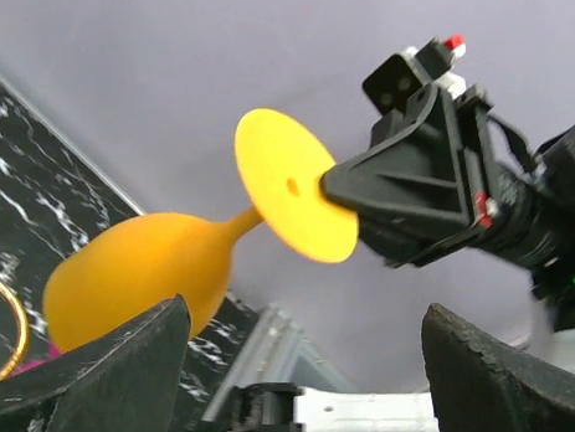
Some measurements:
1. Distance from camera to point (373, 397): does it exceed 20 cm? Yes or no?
Yes
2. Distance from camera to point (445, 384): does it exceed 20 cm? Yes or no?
No
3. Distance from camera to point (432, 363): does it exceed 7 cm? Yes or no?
Yes
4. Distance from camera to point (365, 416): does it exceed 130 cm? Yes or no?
No
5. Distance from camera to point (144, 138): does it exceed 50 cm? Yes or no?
Yes
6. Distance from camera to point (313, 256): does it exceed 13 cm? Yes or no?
Yes
